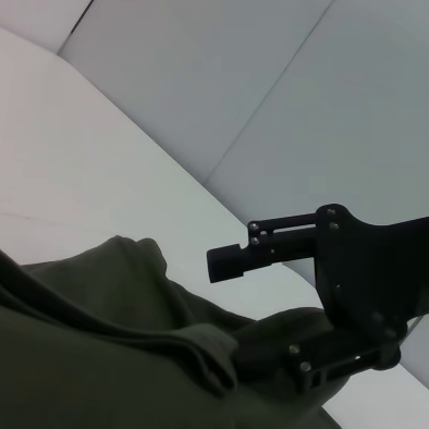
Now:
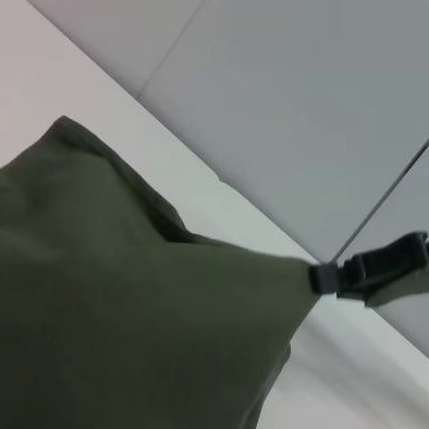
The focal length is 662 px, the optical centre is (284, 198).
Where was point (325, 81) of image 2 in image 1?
[385, 166]
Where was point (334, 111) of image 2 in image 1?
[395, 196]
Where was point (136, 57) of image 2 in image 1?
[204, 145]
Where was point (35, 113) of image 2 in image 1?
[115, 205]
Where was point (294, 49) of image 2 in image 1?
[355, 137]
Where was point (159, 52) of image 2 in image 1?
[225, 141]
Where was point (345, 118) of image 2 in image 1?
[406, 202]
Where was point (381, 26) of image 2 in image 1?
out of view
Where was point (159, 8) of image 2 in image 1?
[226, 100]
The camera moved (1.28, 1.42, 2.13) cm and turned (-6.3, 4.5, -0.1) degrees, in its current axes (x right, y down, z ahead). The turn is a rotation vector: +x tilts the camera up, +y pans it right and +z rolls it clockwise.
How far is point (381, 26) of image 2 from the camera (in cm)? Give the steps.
Match in image 1: out of view, so can't triangulate
Depth by eye ≈ 86.7 cm
